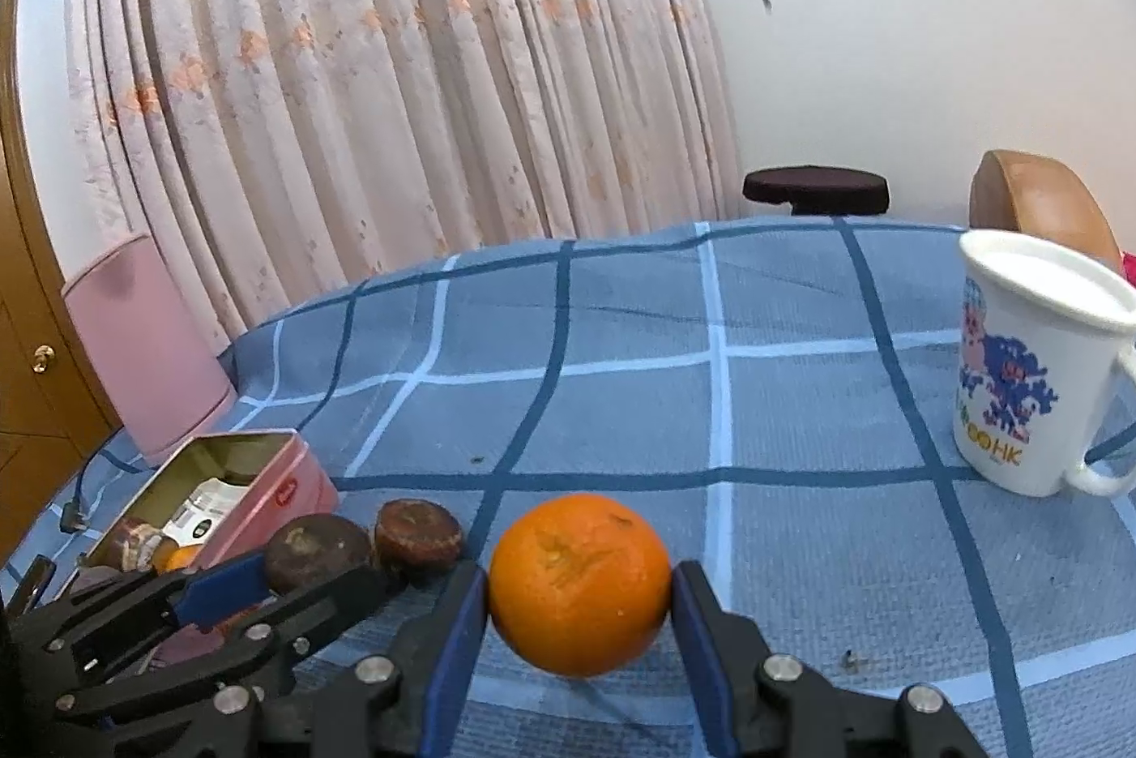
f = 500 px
> Wider than 3 centimeters? I mean the orange at x=578, y=569. Write 1 for yes and 0 for no.
1
> Which one's nearer, the orange at x=578, y=569 or the blue checked cloth at x=753, y=383? Use a full sentence.
Between the orange at x=578, y=569 and the blue checked cloth at x=753, y=383, the one more in the foreground is the orange.
